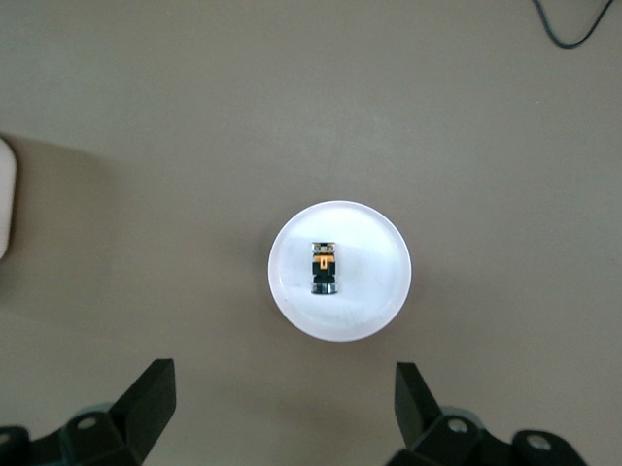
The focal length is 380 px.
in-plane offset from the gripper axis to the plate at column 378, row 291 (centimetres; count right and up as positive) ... [10.0, -5.4]
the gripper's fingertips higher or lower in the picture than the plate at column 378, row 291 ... lower
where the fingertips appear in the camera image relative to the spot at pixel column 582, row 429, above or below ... above
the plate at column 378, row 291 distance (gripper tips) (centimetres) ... 34.8
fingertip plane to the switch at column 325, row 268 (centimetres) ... 30.4
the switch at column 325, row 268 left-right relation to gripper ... right
